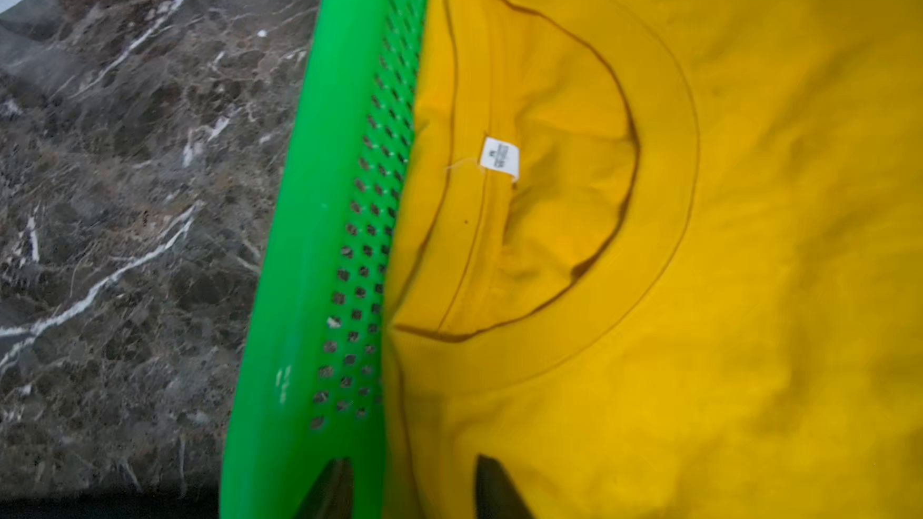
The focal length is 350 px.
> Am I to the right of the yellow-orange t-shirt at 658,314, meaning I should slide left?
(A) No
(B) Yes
(A) No
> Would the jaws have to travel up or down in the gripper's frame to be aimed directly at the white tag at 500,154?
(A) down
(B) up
(B) up
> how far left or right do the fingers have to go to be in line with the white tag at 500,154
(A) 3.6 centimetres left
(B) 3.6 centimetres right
(B) 3.6 centimetres right
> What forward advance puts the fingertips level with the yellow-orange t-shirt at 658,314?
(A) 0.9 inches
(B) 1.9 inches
(B) 1.9 inches
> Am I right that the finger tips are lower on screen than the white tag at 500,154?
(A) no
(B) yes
(B) yes
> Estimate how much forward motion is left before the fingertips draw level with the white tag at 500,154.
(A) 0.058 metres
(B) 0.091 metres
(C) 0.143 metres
(B) 0.091 metres
